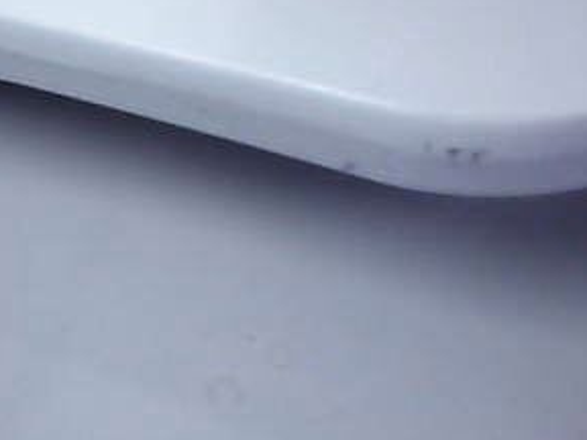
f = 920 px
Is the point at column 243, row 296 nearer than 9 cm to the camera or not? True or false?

false

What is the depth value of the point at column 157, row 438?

16.5 cm

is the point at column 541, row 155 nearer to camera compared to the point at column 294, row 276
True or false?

true

